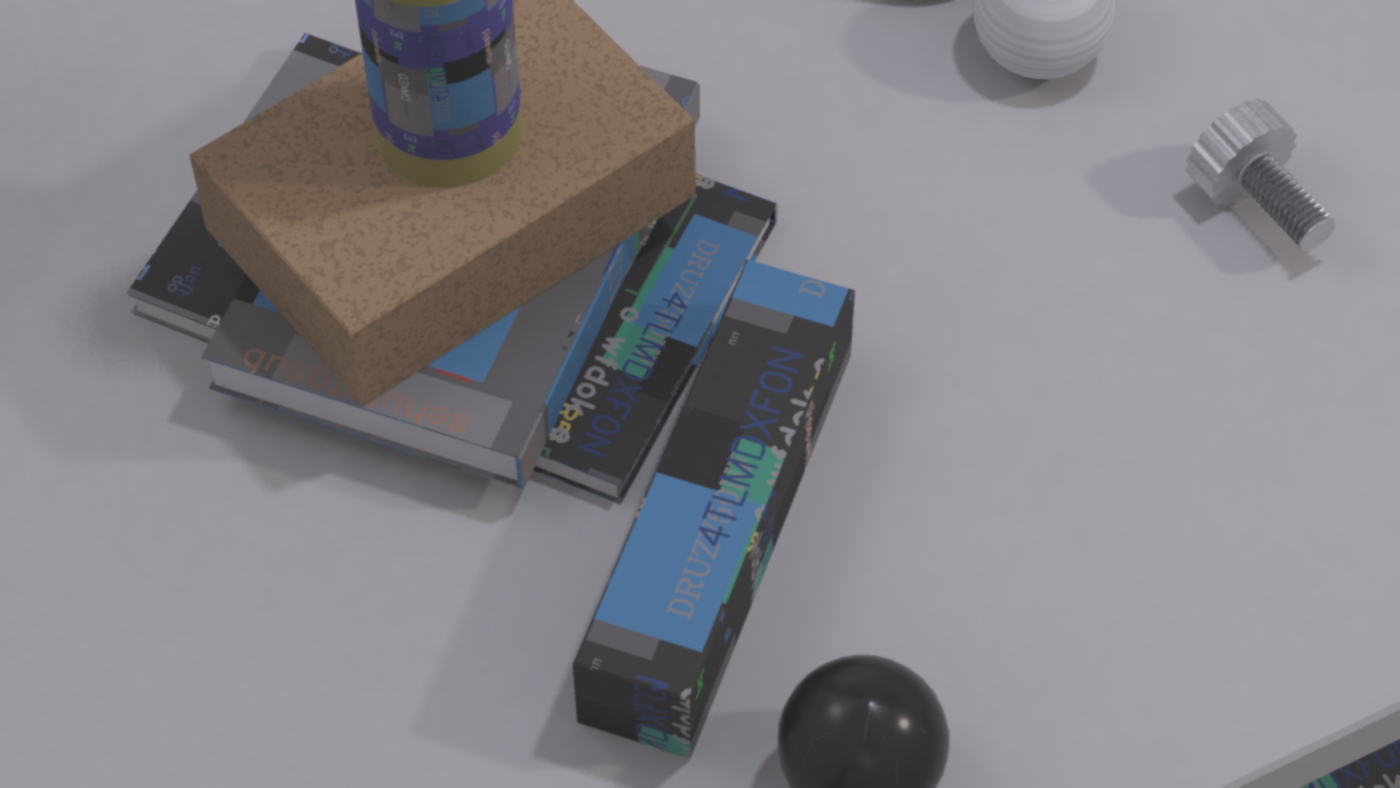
Prompt: Is the separation between the box near <437, 249> and the camera under 2 m? Answer in JSON.
Response: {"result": true}

Prompt: Seen from the camera, which is farther off, the bolt near <1257, 170> or the ball near <863, 727>? Answer in JSON.
Response: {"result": "bolt"}

Prompt: i need the depth for the point at <1017, 158>
Report lengths in meters. No need to be exact. Answer in JSON.
Response: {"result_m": 1.13}

Prompt: Depth reading at the point at <353, 44>? Report lengths in meters. No need to be exact. Answer in JSON.
Response: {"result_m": 1.16}

Prompt: What's the range from the camera to the point at <185, 270>? Report lengths in meters. No need to be exact. Answer in JSON.
Response: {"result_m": 1.09}

Prompt: What distance is the point at <295, 212> from the camera at? Report lengths in meters. No need to be exact. Answer in JSON.
Response: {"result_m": 1.02}

Prompt: i need the depth for the point at <426, 390>
Report lengths in meters. No need to be exact. Answer in JSON.
Response: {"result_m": 1.04}

Prompt: Report the point-to-point distance between the ball near <863, 727> and the box near <437, 249>. Report lengths in meters. No need to be exact. Answer in JSON.
Response: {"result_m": 0.22}

